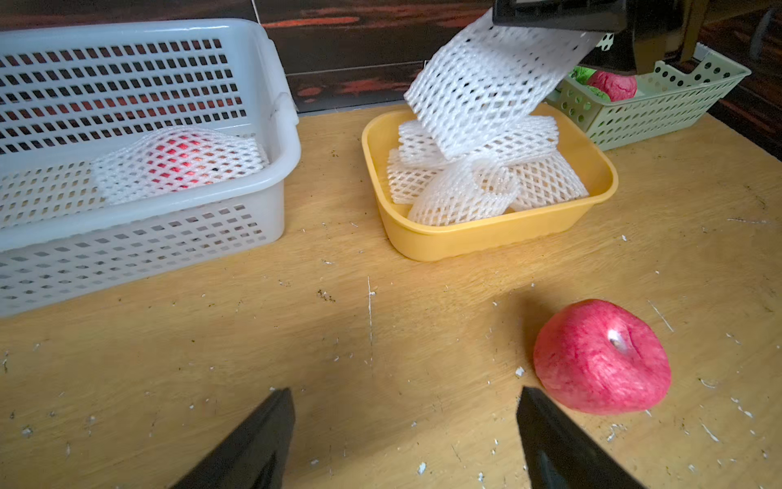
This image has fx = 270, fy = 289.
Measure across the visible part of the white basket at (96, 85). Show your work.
Real size ~ 23.6 cm
Opposite edges: (137, 23), (152, 274)
Size in pixels = sqrt((152 - 137)**2 + (274 - 23)**2) = 251 px
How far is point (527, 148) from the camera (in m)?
0.25
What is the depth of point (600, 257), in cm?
29.6
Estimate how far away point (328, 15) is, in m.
0.34
